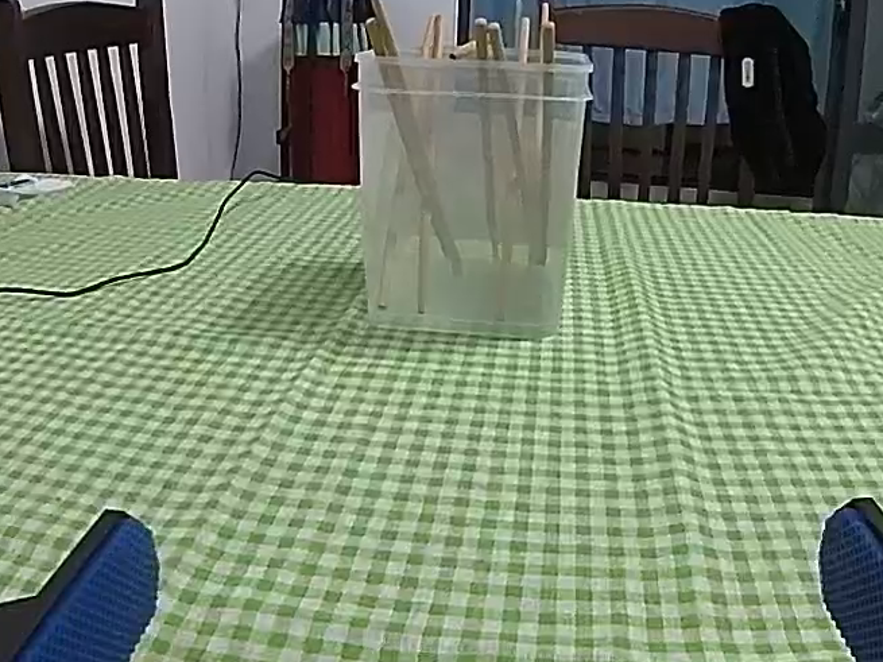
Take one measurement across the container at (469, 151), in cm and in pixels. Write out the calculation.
Real span ≈ 13.7 cm
Edges: (359, 194), (576, 194)
Span in pixels = 576 - 359 = 217 px
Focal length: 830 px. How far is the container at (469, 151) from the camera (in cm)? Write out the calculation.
Depth = focal length × real span / span in pixels = 830 × 13.7 / 217 = 52.4 cm
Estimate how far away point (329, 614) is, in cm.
28.5
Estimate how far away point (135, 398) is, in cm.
43.3
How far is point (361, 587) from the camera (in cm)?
30.2
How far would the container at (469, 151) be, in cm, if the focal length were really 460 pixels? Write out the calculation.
Depth = focal length × real span / span in pixels = 460 × 13.7 / 217 = 29.0 cm
